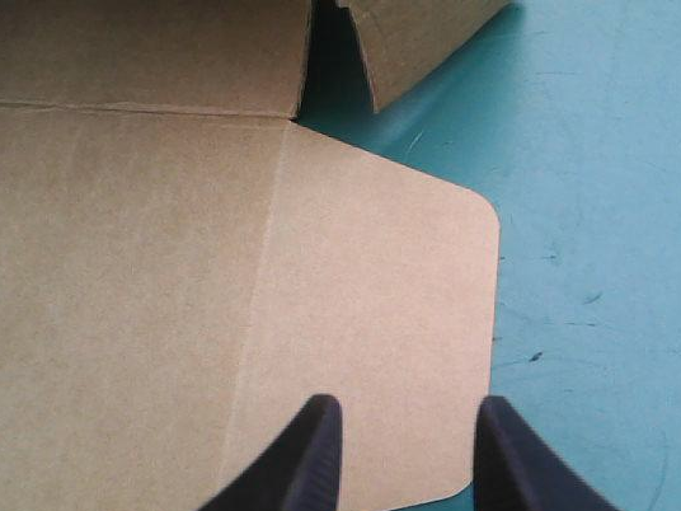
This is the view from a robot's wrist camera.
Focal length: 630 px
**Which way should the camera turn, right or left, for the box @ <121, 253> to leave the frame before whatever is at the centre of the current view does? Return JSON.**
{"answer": "right"}

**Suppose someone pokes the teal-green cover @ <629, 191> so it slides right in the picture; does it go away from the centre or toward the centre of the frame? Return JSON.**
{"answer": "away from the centre"}

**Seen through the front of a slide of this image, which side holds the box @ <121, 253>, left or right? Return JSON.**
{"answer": "left"}

